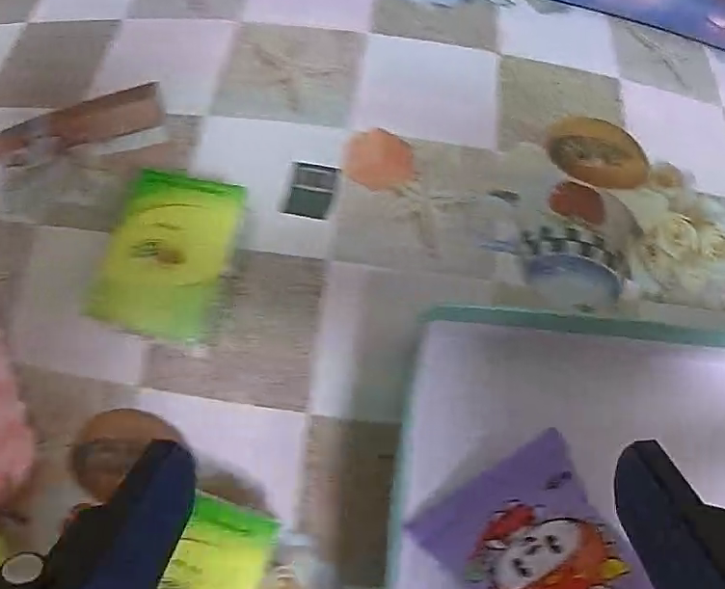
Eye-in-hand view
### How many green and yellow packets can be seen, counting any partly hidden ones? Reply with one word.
Two

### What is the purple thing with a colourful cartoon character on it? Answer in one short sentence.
It looks like a small purple packet or pouch.

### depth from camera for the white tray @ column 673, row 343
~22.0 centimetres

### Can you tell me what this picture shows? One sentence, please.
A gripper's two dark fingers reach over a table with a checkered, seashore-patterned cover, where small colourful packets lie on the cover and in a pale tray with a green rim.

